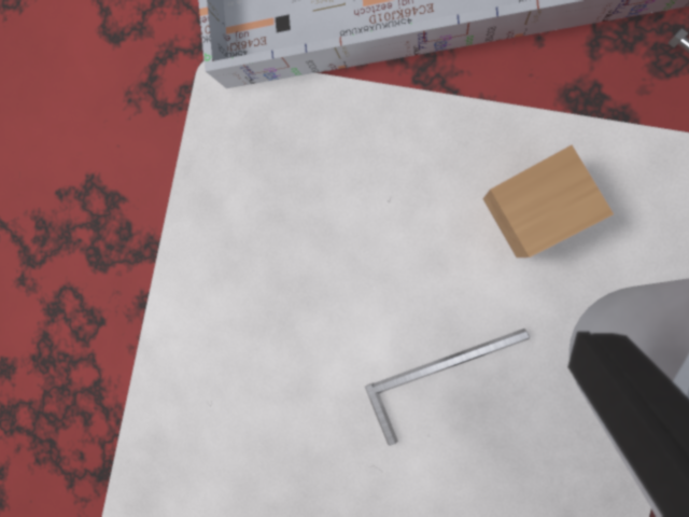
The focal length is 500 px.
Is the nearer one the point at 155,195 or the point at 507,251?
the point at 507,251

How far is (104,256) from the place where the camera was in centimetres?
25.0

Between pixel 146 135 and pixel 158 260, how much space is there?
0.204 ft

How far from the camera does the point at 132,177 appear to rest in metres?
0.247

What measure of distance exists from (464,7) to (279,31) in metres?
0.082

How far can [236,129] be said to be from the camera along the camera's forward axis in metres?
0.236

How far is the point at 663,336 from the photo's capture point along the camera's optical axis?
11.5 centimetres

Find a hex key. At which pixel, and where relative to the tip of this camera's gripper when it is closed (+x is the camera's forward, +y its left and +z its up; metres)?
(432, 369), offset (0.127, -0.049, -0.031)

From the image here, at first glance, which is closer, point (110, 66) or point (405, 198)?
point (405, 198)

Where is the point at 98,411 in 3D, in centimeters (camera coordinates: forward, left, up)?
(25.1, 12.4, -7.7)

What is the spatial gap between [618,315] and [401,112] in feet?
0.391

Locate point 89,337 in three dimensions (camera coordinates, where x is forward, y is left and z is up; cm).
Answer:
(25.2, 12.9, -4.0)

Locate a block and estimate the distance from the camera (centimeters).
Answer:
[547,204], 18.3 centimeters

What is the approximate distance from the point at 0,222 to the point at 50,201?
1.26 inches

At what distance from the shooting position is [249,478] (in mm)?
234

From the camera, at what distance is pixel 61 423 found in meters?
0.254

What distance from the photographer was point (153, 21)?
0.246m

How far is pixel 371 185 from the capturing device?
22.4 centimetres
